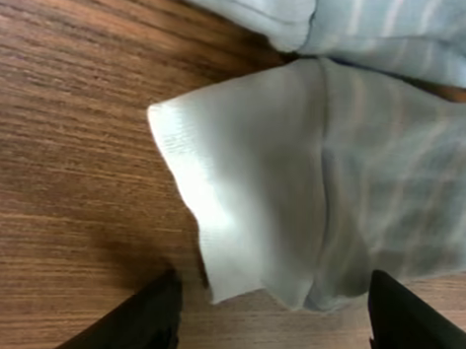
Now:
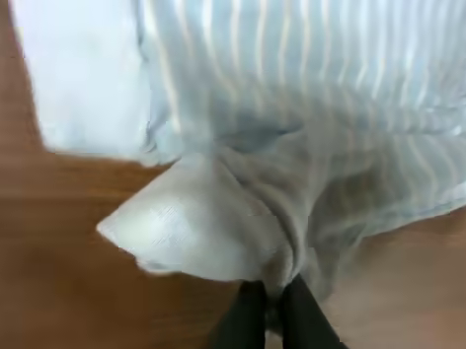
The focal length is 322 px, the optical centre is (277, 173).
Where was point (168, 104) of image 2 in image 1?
out of view
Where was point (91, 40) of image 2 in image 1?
out of view
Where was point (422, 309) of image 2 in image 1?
out of view
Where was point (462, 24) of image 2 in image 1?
out of view
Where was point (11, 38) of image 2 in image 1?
out of view
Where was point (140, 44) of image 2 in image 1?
out of view
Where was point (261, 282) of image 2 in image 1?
on the gripper
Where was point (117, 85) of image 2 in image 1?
out of view
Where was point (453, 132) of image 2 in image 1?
out of view
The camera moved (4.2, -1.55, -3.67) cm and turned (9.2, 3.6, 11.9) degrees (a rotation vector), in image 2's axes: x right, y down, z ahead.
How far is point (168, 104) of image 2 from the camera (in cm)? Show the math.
Match in image 1: out of view, so can't triangulate
Estimated depth ≈ 10.7 cm
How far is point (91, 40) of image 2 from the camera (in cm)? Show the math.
Match in image 1: out of view, so can't triangulate
Estimated depth ≈ 9.2 cm
